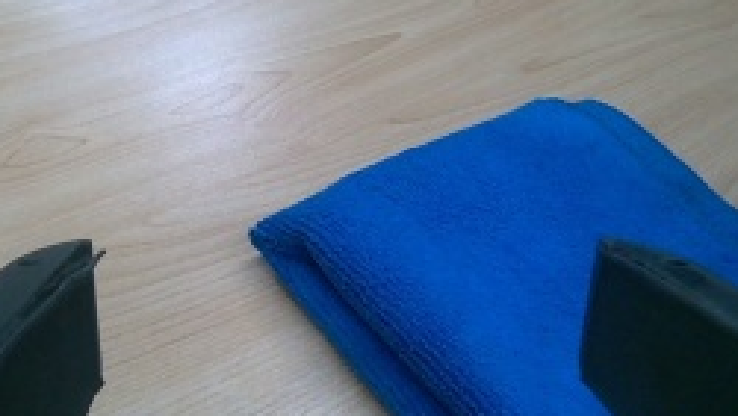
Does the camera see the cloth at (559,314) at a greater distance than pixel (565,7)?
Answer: No.
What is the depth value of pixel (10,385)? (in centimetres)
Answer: It's about 6.3 centimetres away.
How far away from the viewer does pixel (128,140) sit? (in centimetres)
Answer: 23.7 centimetres or so.
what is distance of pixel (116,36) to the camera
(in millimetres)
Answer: Depth: 283 millimetres.
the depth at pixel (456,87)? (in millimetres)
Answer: Estimated at 309 millimetres.
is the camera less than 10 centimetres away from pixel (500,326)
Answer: No.
